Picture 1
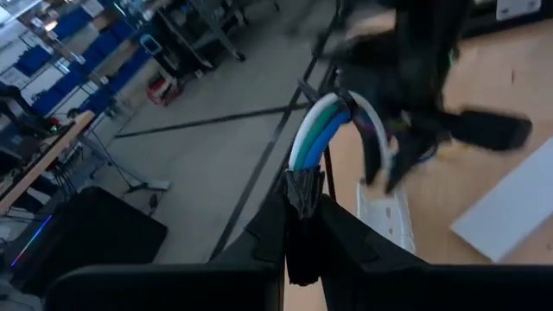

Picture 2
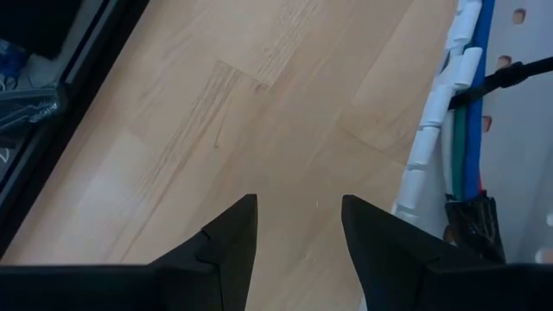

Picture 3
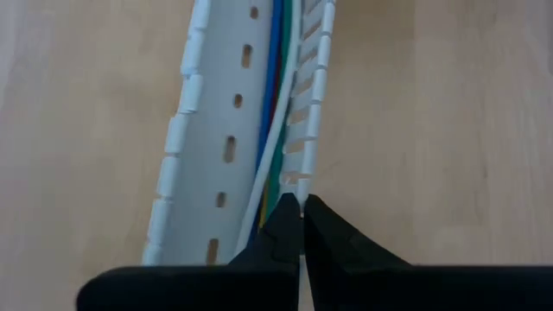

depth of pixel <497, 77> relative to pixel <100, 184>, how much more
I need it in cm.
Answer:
roughly 2 centimetres
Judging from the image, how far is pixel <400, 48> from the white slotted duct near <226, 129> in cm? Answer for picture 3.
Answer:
roughly 11 centimetres
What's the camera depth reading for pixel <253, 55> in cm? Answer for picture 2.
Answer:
roughly 15 centimetres
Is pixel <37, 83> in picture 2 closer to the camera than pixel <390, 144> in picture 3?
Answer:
no
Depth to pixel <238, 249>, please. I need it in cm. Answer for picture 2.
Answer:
roughly 7 centimetres
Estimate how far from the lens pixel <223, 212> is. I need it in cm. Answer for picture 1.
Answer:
roughly 174 centimetres
